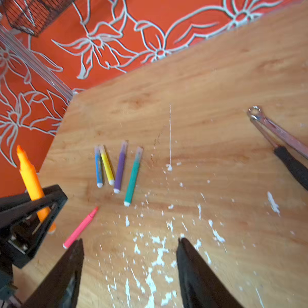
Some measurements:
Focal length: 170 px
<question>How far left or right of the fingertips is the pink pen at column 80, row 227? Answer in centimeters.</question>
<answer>left 12.0 cm</answer>
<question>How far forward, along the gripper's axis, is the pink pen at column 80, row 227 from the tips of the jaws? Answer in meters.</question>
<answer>roughly 0.238 m</answer>
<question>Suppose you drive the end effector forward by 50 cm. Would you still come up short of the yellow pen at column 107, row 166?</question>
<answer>no</answer>
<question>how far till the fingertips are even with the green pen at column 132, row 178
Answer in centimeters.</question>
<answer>roughly 26.6 cm</answer>
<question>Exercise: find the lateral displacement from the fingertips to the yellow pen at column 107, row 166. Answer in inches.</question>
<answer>left 2.3 in</answer>
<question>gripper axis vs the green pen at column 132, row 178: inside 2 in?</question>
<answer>no</answer>
